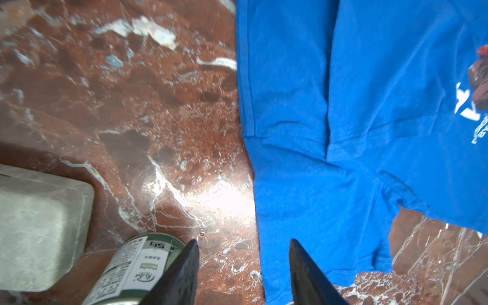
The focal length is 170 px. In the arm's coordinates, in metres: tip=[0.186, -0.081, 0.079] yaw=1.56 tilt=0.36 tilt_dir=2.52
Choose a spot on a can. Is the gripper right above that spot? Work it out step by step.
Can: at (132, 263)
Where the gripper would land: (224, 193)
Gap right in the picture ~ -0.073 m
Gap up in the picture ~ -0.030 m
Picture right, in the arm's axes = (cos(yaw), sin(yaw)) = (cos(1.56), sin(1.56)) = (0.011, 1.000)
Picture up, in the arm's axes = (-sin(yaw), cos(yaw)) = (-1.000, 0.011)
Move = gap right * picture right + gap up * picture up = -0.073 * (0.011, 1.000) + (-0.030) * (-1.000, 0.011) = (0.029, -0.073) m
New position = tip + move = (0.186, -0.081) + (0.029, -0.073) = (0.215, -0.154) m
Length of the move = sqrt(0.029**2 + (-0.073)**2) = 0.079 m
Lined up (within 0.02 m)? 0.079 >= 0.02, so no
